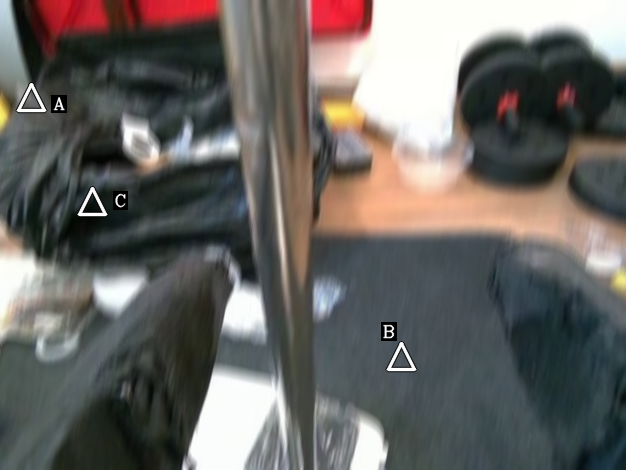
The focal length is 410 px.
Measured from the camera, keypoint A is 65.8 cm away.
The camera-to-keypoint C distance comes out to 58.2 cm.
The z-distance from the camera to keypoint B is 55.4 cm.
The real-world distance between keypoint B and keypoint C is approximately 48.0 cm.
